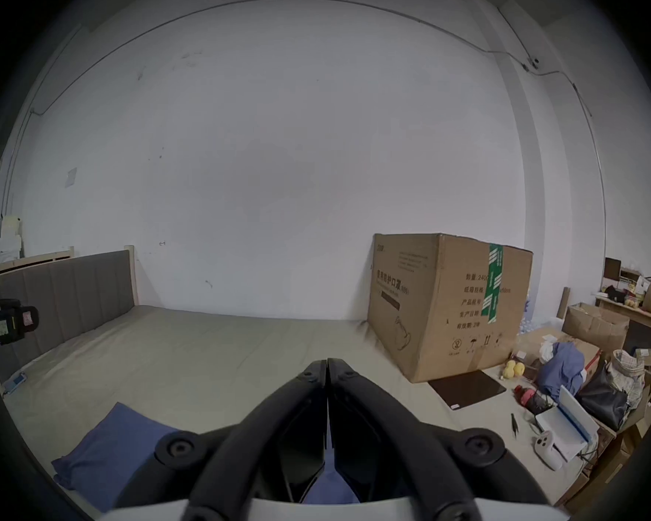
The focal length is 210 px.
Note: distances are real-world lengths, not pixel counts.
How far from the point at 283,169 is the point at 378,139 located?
565mm

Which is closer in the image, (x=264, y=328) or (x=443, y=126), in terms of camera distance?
(x=264, y=328)

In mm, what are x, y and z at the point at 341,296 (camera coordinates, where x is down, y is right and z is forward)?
(200, 92, 1165)

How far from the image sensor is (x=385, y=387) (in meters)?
0.574

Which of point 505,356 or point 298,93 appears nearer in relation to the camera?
point 505,356

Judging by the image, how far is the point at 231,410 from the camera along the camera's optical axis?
0.426m

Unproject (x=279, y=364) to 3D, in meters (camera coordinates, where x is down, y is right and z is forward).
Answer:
(0.367, -0.167, 0.676)

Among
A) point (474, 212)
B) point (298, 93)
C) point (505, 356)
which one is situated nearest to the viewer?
point (505, 356)

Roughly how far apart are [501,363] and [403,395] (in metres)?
0.545

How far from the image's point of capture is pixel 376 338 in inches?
37.01

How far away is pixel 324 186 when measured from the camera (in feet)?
3.550

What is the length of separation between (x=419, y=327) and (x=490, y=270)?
1.038 feet

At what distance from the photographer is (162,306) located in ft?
3.496

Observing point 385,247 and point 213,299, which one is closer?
point 385,247

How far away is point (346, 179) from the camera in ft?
3.558

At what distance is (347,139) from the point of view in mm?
1055

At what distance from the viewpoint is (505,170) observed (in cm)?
112.4

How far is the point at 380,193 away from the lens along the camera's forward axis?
1.105 metres

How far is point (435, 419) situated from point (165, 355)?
93.3 cm

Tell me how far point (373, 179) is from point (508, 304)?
0.903 meters

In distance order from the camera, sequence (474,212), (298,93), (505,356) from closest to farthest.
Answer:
(505,356), (298,93), (474,212)

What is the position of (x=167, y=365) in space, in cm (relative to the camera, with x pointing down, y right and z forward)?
(35.8, -55.7, 53.7)

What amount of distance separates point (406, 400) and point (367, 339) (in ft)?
1.418
